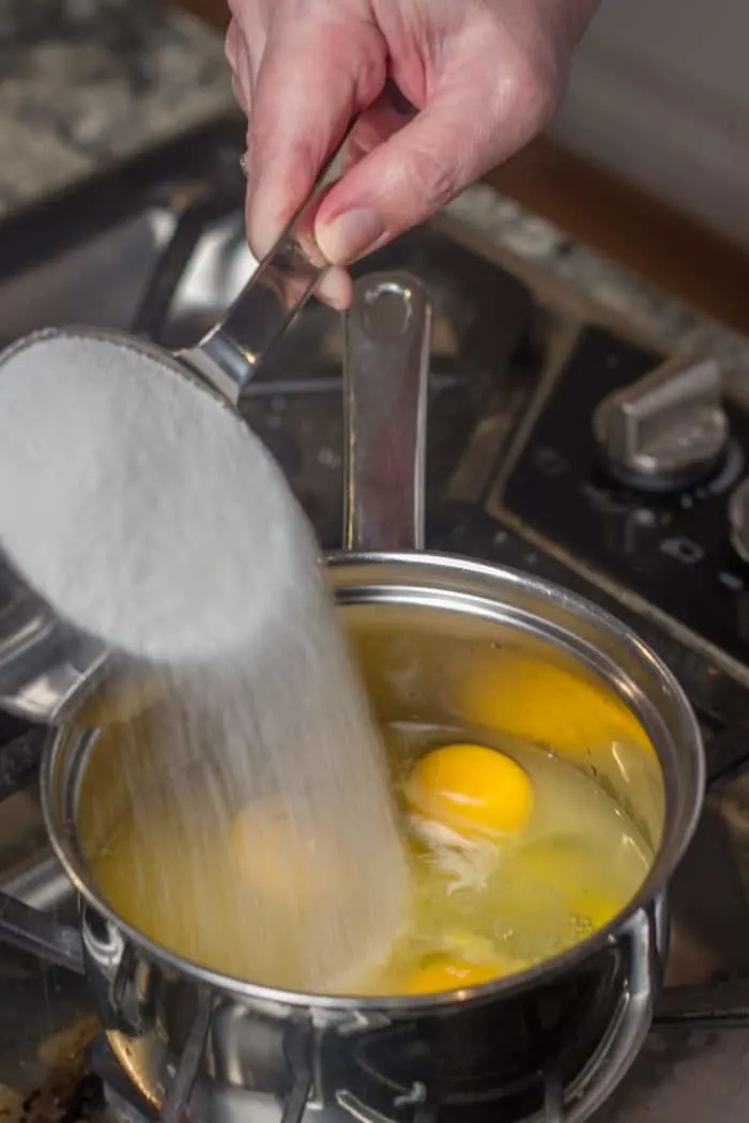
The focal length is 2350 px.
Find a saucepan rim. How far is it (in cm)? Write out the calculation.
Pixel: (494, 987)
Edges: (112, 924), (687, 700)
Span in the image = sqrt((687 - 112)**2 + (924 - 700)**2) = 617 px
Real span ~ 15.3 cm
Distance = focal length * real span / span in the image = 2350 * 15.3 / 617 = 58.3 cm
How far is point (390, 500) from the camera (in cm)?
68.4
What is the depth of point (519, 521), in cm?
76.8
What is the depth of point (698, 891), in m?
0.674
